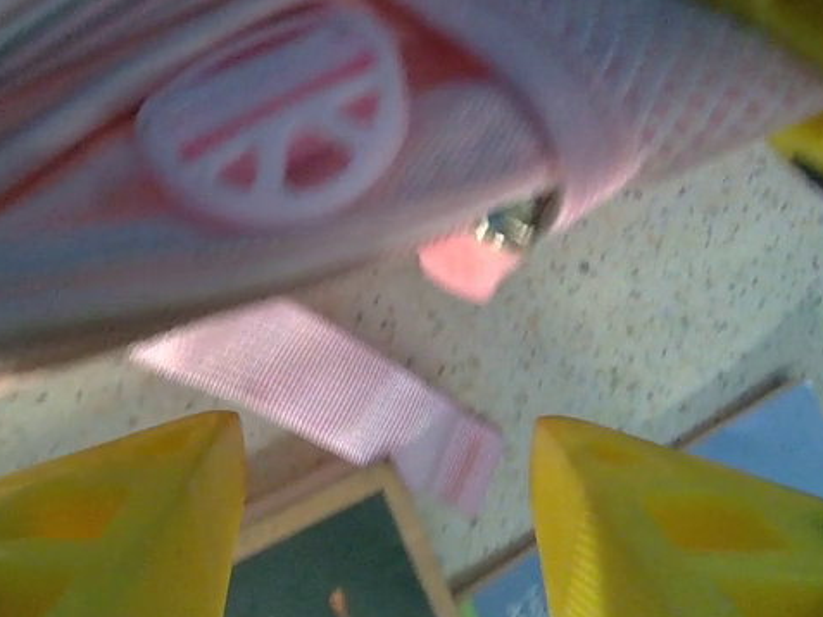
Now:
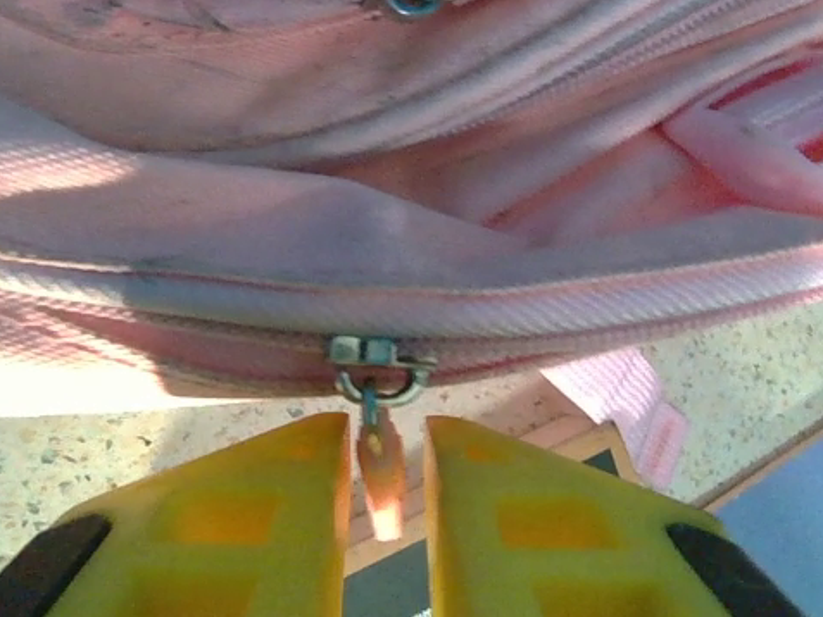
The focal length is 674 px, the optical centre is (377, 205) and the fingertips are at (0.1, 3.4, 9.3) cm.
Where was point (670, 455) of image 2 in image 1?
[477, 481]
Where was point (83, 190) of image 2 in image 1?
out of view
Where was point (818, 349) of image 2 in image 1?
[696, 342]
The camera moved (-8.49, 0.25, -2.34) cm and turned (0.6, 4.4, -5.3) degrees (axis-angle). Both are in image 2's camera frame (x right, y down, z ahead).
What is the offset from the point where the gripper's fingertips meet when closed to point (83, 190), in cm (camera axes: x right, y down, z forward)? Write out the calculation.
Same point in image 1: out of view, so can't triangulate
Depth by eye ≈ 8.4 cm
Right of the camera = (x - centre x) × depth / focal length = (83 - 377) × 8.4 / 674 = -3.7 cm
Down from the camera = (y - centre y) × depth / focal length = (190 - 205) × 8.4 / 674 = -0.2 cm
From the fingertips = (right, down, depth) - fingertips = (-3.7, -0.2, 8.4) - (0.1, 3.4, 9.3) = (-3.8, -3.6, -0.9) cm
Between the fingers? no
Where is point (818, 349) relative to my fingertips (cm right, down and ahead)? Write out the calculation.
Same point in image 1: (696, 342)
Lens distortion: small
Without the rotation = (696, 342) rotated by (-0.6, -4.4, 5.3) degrees = (622, 371)
Parallax in x = 622 - 818 = -196 px
Pixels from centre = 622 - 377 = 245 px
Depth = (focal length × move right - pixels from centre × move ahead) / parallax = (674 × (-8.49) - 245 × (-2.34)) / (-196) = (-5722.26 - (-573.3)) / (-196) = -5148.96 / (-196) = 26.3 cm
Right of the camera ≈ 17.4 cm
Down from the camera ≈ 5.7 cm
From the fingertips = (right, down, depth) - fingertips = (17.4, 5.7, 26.3) - (0.1, 3.4, 9.3) = (17.3, 2.3, 17.0) cm
Between the fingers? no
